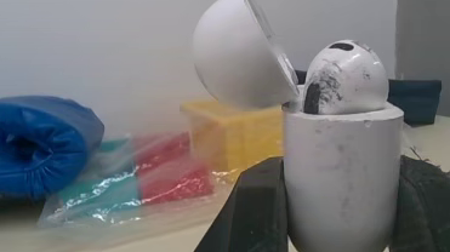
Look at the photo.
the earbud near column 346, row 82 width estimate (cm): 1.4
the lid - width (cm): 1.4
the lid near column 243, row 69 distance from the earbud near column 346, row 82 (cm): 1.7
